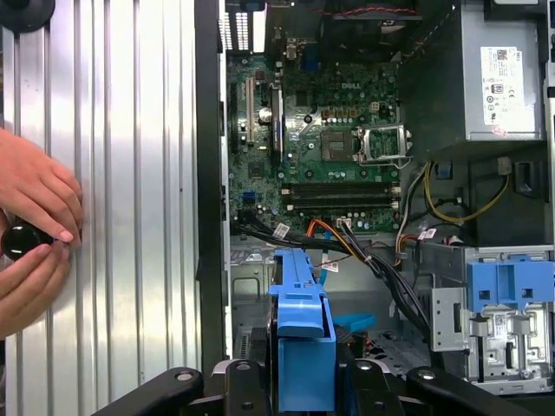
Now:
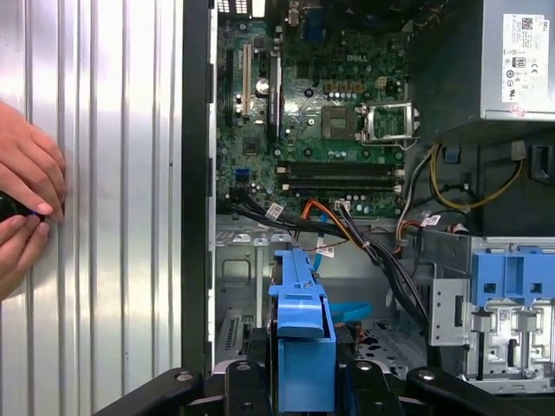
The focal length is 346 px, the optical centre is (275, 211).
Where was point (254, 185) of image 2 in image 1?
[260, 207]
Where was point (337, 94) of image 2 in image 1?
[334, 120]
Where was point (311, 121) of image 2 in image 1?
[311, 145]
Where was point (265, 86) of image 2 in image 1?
[267, 114]
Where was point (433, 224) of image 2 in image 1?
[429, 237]
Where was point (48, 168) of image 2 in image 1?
[67, 198]
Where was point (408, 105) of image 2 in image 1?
[400, 127]
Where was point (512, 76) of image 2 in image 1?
[492, 101]
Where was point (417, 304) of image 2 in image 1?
[419, 313]
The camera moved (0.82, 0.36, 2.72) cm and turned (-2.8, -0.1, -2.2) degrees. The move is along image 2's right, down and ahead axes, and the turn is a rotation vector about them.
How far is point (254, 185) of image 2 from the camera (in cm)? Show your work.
In image 1: (260, 207)
Lens distortion: small
With the camera's turn undone = (260, 207) rotated by (2.8, 0.1, 2.2) degrees = (261, 190)
Disparity in x = 261 - 254 = 7 px, too small to triangulate
Estimated depth ≈ 43.0 cm
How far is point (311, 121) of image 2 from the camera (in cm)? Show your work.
In image 1: (311, 145)
Lens distortion: small
With the camera's turn undone = (311, 145) rotated by (2.8, 0.1, 2.2) degrees = (315, 129)
Disparity in y = 129 - 121 = 8 px, too small to triangulate
Estimated depth ≈ 43.3 cm
